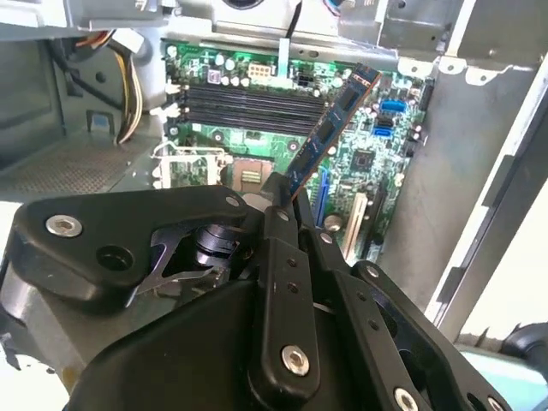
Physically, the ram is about 2.3 inches in length.
